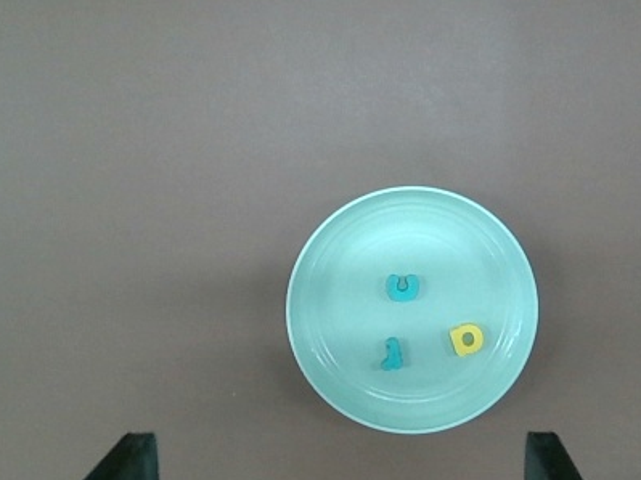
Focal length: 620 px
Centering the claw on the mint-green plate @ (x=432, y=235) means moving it 2.0 inches to the right and 0.5 inches up.
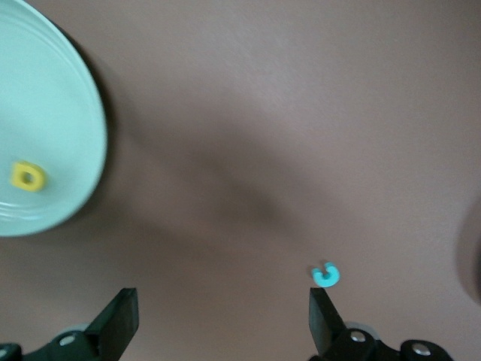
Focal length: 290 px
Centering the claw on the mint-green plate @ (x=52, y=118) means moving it 6.0 inches to the left and 4.4 inches up.
